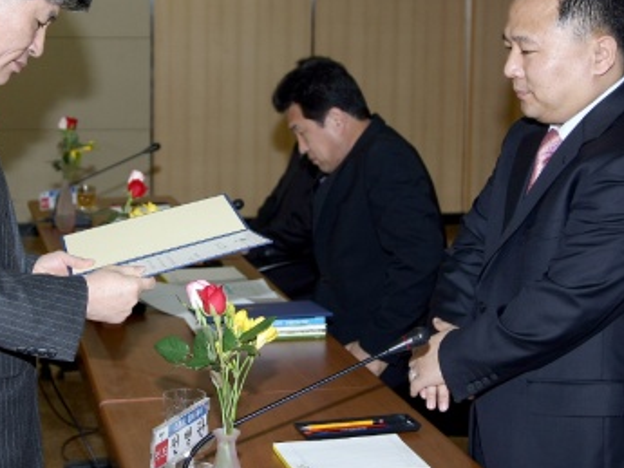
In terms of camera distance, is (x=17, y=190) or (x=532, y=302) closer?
(x=532, y=302)

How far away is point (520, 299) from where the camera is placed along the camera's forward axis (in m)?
2.09

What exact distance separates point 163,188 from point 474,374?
6150 millimetres

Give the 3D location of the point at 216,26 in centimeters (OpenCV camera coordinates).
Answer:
(-66, -142, 802)

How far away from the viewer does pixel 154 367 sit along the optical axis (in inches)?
103

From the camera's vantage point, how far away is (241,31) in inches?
318

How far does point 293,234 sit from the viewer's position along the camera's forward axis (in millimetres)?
4422

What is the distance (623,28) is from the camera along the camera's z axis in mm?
2118

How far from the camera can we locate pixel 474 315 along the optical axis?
90.6 inches

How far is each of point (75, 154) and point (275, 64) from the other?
3.77m

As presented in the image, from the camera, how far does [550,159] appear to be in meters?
2.17

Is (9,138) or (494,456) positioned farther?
(9,138)

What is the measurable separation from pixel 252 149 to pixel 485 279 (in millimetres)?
6033

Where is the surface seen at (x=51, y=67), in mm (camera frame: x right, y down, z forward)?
(-1726, -1104, 7711)

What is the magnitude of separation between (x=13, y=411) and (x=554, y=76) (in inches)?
43.0

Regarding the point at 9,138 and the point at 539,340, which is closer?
the point at 539,340

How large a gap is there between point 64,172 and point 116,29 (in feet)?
11.4

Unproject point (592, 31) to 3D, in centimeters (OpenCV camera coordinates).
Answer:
(49, -35, 209)

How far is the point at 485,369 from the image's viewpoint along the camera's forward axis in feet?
6.91

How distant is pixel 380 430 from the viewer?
86.1 inches

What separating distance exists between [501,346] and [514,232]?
0.23 m

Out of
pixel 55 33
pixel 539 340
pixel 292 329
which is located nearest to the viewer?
pixel 539 340

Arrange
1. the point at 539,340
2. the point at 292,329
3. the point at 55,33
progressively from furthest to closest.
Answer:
1. the point at 55,33
2. the point at 292,329
3. the point at 539,340
